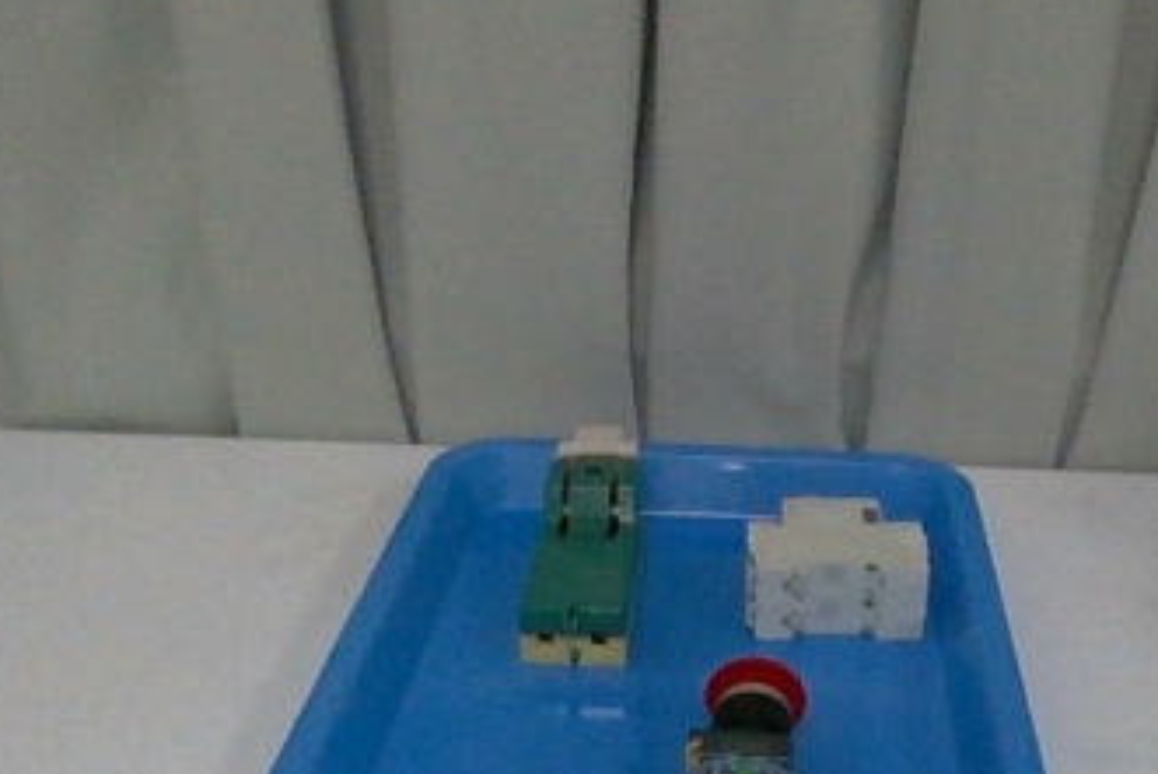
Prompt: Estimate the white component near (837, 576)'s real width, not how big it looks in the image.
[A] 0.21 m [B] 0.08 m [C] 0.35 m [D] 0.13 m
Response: B

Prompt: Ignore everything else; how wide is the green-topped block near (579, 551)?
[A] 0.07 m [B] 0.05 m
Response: B

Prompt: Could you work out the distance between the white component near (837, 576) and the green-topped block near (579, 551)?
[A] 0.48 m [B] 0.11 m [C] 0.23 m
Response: B

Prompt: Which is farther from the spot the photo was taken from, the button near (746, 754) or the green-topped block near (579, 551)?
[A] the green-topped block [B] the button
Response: A

